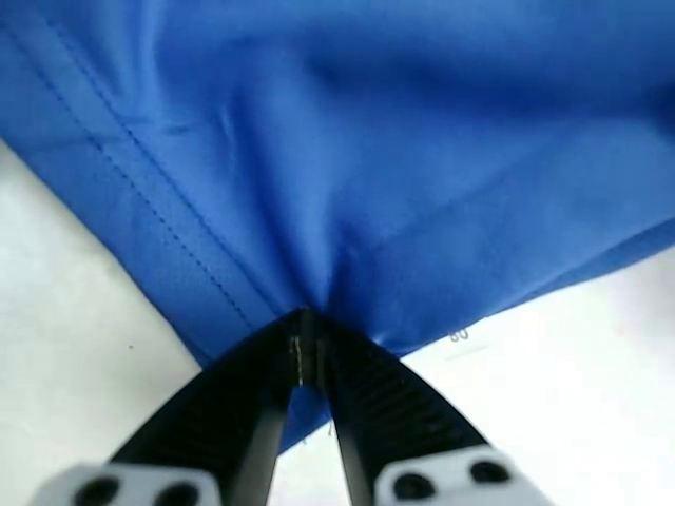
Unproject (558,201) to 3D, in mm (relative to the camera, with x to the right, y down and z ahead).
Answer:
(59, -12, 123)

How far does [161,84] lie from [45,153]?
0.032 metres

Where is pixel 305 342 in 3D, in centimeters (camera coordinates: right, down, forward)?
(-0.5, 2.3, 11.7)

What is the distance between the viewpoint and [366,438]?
82mm

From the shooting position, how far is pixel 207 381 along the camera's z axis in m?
0.096

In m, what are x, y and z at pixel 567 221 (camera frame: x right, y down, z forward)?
(0.061, -0.006, 0.122)

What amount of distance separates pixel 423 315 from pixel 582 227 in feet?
0.151

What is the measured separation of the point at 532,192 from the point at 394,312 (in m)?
0.047

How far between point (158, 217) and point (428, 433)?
7.8cm

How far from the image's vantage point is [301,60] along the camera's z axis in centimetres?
11.3

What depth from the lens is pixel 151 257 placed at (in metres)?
0.118

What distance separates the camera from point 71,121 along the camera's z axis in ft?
0.371

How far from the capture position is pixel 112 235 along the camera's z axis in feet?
0.380

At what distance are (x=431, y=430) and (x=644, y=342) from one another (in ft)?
0.231

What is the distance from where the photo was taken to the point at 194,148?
11.7 cm

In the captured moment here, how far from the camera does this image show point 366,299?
125 mm

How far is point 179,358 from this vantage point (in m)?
0.125

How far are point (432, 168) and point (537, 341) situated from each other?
0.167 ft
